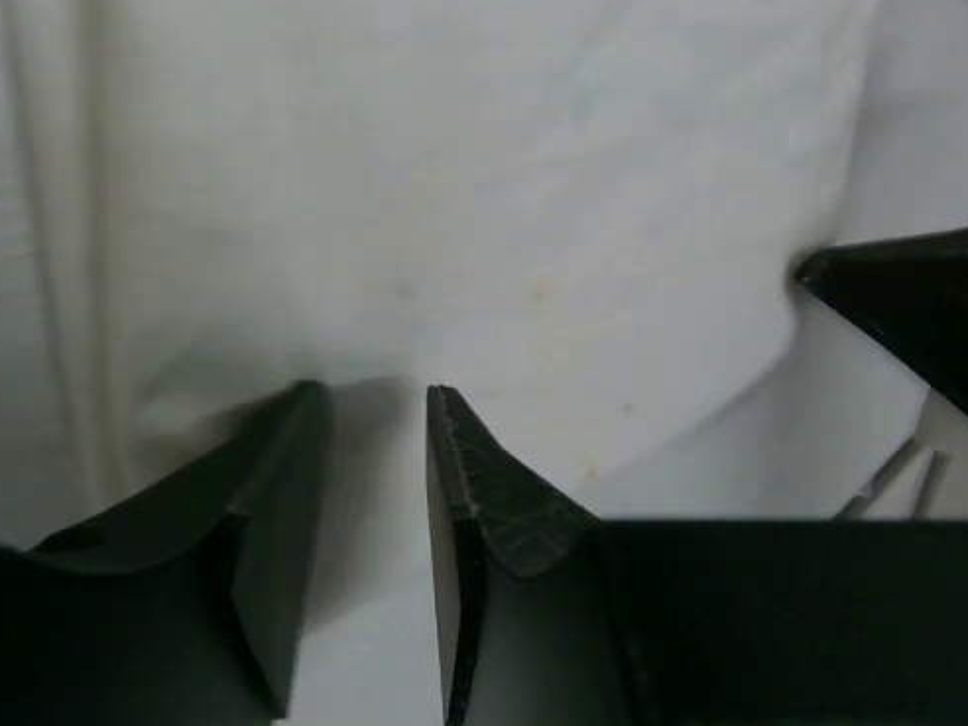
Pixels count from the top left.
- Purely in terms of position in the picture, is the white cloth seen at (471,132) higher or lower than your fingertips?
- Higher.
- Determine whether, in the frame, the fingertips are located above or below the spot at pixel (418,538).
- Above.
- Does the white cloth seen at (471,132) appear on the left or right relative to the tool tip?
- Right.
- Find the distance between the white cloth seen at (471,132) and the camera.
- ~158 mm.
